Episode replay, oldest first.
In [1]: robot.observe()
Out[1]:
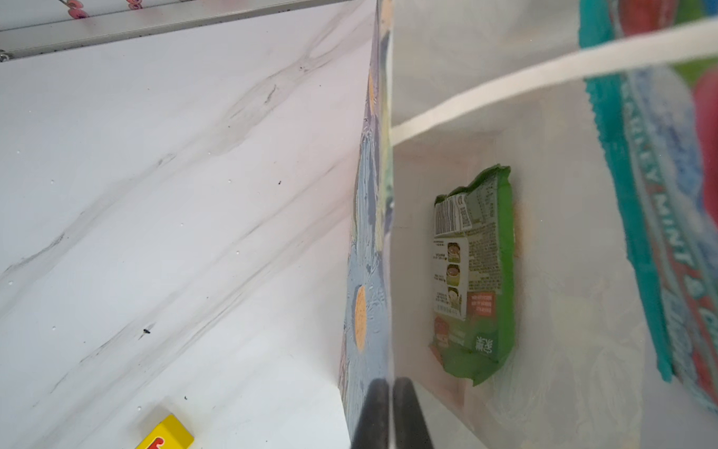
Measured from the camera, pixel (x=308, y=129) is 35 cm away.
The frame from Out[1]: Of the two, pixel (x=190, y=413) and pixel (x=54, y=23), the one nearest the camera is pixel (x=190, y=413).
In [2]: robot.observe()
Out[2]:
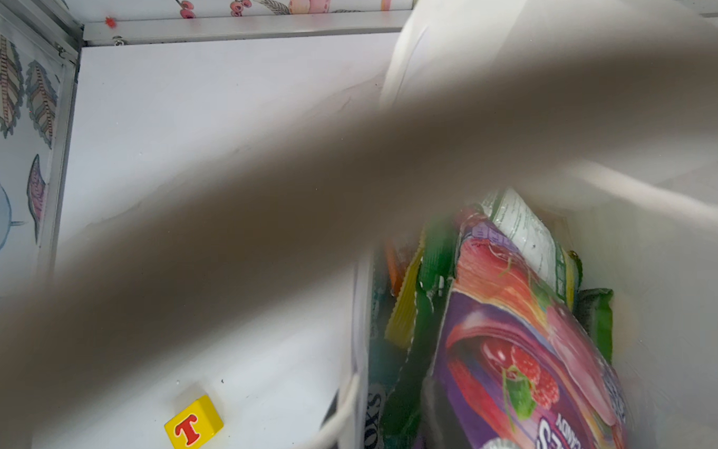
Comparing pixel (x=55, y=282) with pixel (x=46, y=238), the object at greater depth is pixel (x=46, y=238).
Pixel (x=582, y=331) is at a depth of 18 cm.
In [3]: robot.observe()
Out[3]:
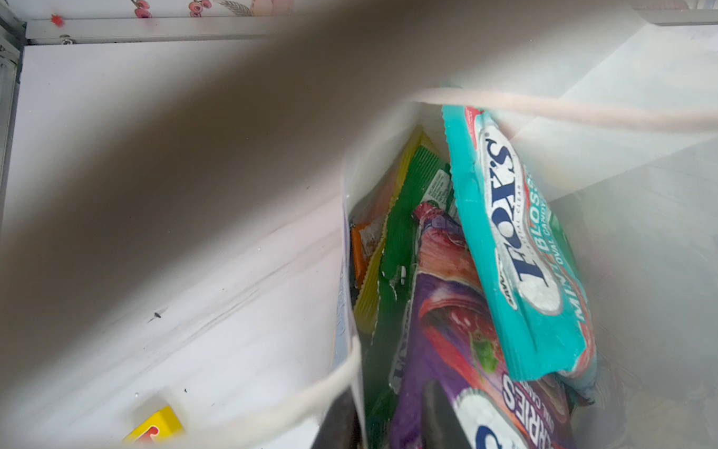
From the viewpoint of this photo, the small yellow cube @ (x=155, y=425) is 29 cm away.
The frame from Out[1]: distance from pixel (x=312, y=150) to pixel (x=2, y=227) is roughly 27 cm
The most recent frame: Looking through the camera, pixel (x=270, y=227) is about 35 cm away.
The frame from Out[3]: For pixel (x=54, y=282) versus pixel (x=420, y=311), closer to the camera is pixel (x=420, y=311).
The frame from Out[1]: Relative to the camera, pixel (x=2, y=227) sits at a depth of 34 cm.
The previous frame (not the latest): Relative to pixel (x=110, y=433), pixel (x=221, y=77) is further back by 6 cm.
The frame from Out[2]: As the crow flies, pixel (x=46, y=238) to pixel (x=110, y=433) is 20 cm.
